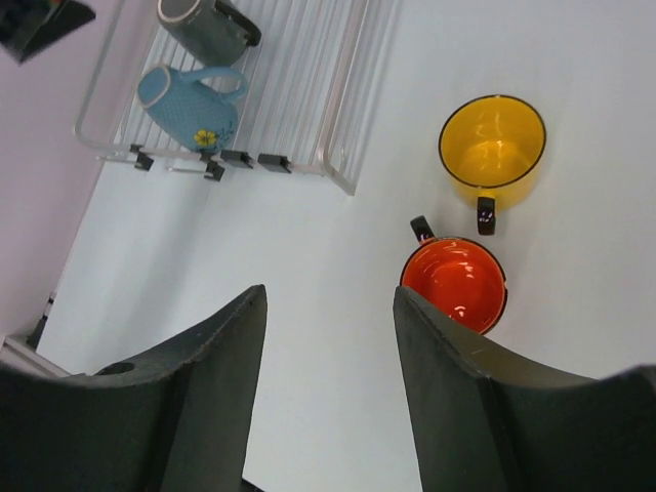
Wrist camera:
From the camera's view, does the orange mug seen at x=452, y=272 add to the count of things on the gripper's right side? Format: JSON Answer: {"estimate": "yes"}
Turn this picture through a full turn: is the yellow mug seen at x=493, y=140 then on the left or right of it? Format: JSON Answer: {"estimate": "right"}
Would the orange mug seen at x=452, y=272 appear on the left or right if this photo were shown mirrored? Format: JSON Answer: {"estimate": "left"}
